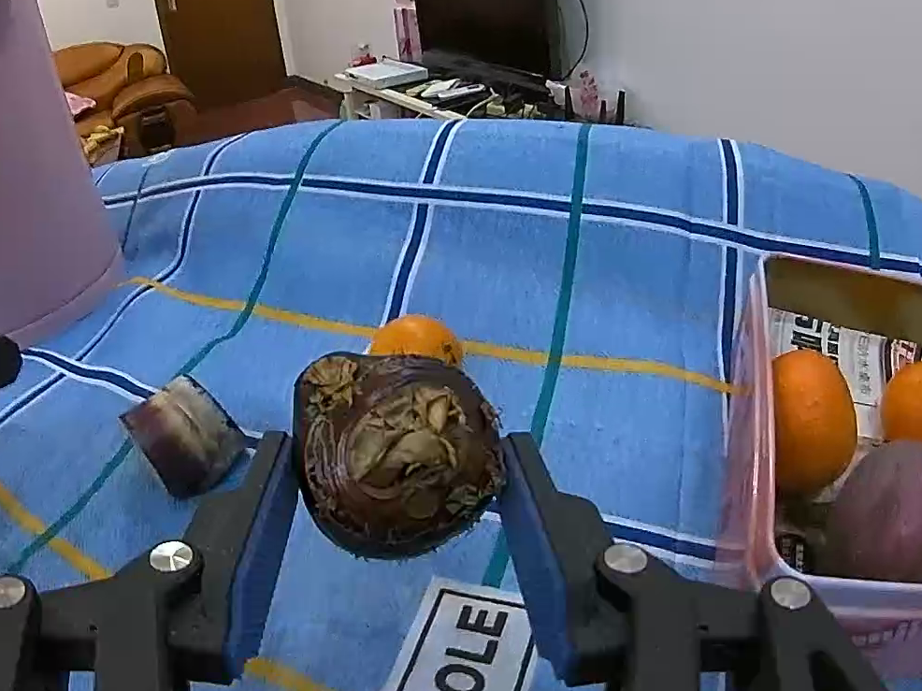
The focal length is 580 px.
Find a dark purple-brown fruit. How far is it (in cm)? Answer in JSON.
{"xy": [398, 463], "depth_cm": 10.3}
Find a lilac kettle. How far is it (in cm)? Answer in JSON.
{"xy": [9, 226], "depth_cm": 27.3}
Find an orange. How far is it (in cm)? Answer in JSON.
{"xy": [814, 404], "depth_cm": 14.0}
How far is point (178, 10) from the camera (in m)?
3.639
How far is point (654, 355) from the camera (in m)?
0.225
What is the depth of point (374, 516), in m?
0.102
